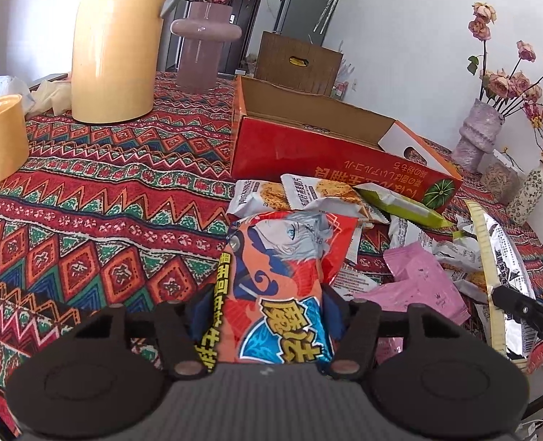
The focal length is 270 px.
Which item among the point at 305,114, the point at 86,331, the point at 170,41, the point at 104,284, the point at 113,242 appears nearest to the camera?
the point at 86,331

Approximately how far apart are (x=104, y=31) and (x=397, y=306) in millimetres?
424

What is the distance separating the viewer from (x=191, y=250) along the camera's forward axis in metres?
0.188

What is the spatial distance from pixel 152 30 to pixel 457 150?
35.45 inches

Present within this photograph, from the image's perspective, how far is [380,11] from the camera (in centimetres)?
143.1

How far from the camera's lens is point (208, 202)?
0.784 feet

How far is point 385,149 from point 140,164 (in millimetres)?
442

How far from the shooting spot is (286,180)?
0.826 ft

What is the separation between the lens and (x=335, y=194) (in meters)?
0.238

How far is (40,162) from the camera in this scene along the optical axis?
215 millimetres

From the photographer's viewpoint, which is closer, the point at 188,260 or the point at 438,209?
the point at 188,260

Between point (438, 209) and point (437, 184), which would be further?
point (438, 209)

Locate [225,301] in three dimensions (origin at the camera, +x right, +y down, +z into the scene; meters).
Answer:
(-0.022, 0.038, 0.121)

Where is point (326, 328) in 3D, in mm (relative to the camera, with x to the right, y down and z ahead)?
(26, 50, 115)

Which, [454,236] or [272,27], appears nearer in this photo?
[454,236]

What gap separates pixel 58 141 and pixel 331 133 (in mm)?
454

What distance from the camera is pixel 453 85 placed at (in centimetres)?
89.3

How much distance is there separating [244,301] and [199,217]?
117mm

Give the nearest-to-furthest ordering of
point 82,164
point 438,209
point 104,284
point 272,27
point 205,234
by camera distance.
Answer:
point 104,284
point 205,234
point 82,164
point 438,209
point 272,27

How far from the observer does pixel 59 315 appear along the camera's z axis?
119mm

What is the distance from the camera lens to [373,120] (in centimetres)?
47.5

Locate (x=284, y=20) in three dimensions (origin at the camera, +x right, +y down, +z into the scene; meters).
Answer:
(0.148, -2.225, 2.382)

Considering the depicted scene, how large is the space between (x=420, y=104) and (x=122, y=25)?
1352 millimetres
